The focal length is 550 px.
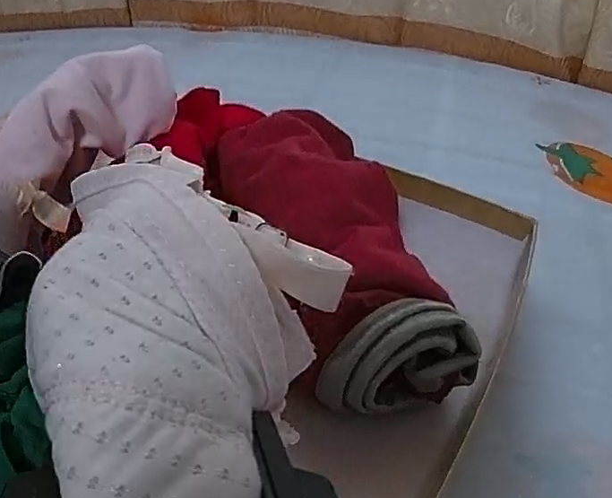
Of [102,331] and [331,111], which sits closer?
[102,331]

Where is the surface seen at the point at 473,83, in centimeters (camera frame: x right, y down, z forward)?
(15.7, -14.7, 47.0)

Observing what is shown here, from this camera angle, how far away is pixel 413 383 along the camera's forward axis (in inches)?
6.91

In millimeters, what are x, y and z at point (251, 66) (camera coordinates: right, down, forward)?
(-44, -164, 480)

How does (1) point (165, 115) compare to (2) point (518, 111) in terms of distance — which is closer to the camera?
(1) point (165, 115)

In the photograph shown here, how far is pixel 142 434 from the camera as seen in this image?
83 millimetres

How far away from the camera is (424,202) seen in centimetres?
27.3

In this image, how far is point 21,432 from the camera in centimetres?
11.5

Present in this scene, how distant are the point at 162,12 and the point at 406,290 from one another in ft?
1.744

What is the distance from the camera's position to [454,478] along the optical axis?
0.568 feet

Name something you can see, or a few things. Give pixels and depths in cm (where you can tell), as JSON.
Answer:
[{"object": "shallow open drawer", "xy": [506, 295]}, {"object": "white dotted garment", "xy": [148, 375], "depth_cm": 9.1}, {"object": "dark red roll", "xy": [318, 214], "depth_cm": 20.4}, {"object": "pink garment", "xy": [84, 107], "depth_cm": 20.0}]

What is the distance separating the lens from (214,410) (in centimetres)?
9.4

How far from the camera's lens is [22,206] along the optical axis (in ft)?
0.589

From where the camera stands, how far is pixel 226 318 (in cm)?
11.1

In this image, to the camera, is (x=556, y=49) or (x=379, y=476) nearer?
(x=379, y=476)

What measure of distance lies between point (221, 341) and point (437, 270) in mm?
157

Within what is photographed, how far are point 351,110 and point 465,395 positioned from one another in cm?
26.1

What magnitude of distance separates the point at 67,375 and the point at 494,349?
167 millimetres
